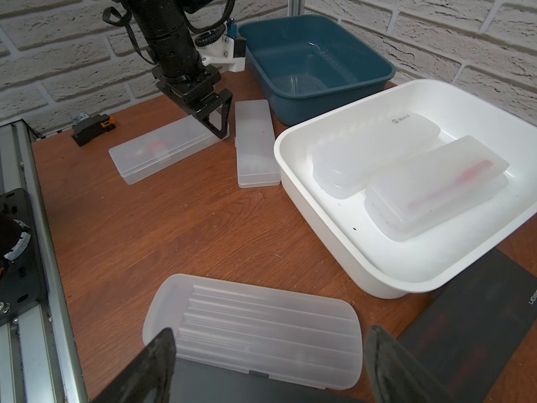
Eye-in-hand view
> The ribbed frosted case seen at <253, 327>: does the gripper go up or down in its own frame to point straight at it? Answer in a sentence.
In gripper coordinates, pointing straight at the ribbed frosted case seen at <253, 327> requires the gripper to move down.
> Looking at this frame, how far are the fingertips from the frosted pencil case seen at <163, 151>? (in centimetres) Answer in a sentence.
Measured at the fingertips, my distance to the frosted pencil case seen at <163, 151> is 37.5 cm.
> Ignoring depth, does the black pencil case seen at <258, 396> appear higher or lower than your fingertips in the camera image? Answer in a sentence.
In the camera image, the black pencil case seen at <258, 396> appears lower than the fingertips.
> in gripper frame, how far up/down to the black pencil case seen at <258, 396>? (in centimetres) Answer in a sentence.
The gripper's vertical error to the black pencil case seen at <258, 396>, expressed in its own frame, is 13.3 cm down.
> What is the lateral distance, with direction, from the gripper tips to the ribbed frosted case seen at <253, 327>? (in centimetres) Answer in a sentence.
The horizontal offset in the image from the tool tip to the ribbed frosted case seen at <253, 327> is 2.1 cm left.
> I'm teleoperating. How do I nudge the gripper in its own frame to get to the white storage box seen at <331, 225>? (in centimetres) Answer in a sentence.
In the end effector's own frame, reaching the white storage box seen at <331, 225> takes a move of 5.9 cm right, 3.8 cm down and 14.8 cm forward.
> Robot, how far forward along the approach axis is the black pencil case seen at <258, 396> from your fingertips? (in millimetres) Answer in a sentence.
In the pointing direction, the distance still to close between the jaws and the black pencil case seen at <258, 396> is 47 mm.
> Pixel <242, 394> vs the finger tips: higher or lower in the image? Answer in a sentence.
In the image, pixel <242, 394> appears lower than the finger tips.
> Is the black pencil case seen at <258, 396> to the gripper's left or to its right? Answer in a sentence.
Compared with the jaws, the black pencil case seen at <258, 396> is off to the left.
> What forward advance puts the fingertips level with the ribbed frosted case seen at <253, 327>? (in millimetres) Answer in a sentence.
In the gripper's forward direction, the gap from the tips to the ribbed frosted case seen at <253, 327> measures 99 mm.
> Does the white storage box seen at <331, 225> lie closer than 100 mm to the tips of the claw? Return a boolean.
false
